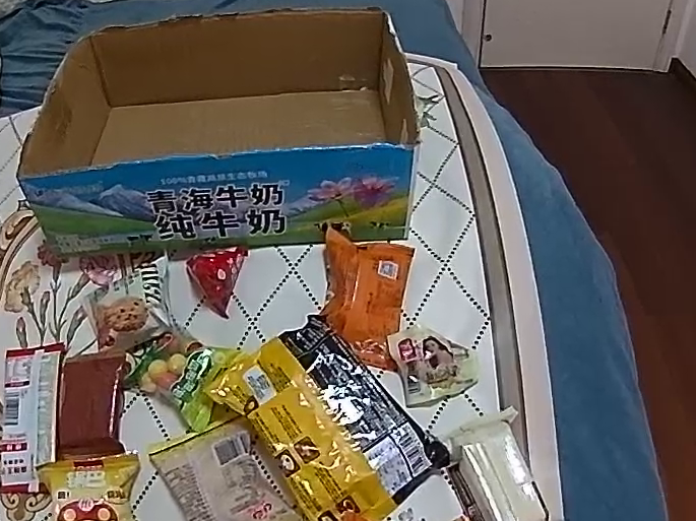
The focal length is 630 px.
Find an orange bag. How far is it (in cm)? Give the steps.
Pixel: (368, 275)
Edge pixels: (327, 294), (401, 305)
Apparent size = √((401 - 327)² + (305 - 294)²) = 75 px
Real size ≈ 6.2 cm
Depth = focal length × real size / apparent size = 630 × 6.2 / 75 = 52.1 cm
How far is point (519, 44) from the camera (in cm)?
192.8
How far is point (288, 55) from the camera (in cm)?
61.0
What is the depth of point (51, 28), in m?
1.475
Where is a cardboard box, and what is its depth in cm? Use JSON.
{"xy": [250, 129], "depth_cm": 63.4}
